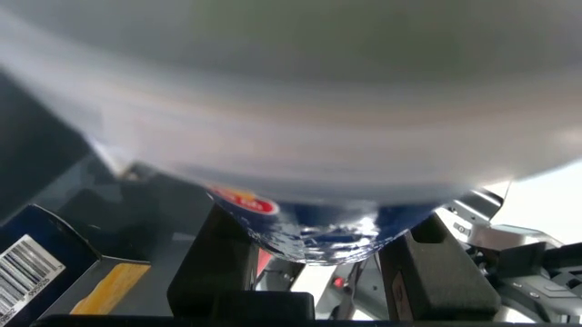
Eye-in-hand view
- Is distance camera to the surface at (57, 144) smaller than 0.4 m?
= Yes.
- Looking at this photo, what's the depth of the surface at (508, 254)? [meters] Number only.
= 0.34
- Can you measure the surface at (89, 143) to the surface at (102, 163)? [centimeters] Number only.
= 2
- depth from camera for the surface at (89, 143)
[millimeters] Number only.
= 207
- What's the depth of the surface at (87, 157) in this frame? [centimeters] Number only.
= 20
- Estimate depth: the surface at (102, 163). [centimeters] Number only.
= 20
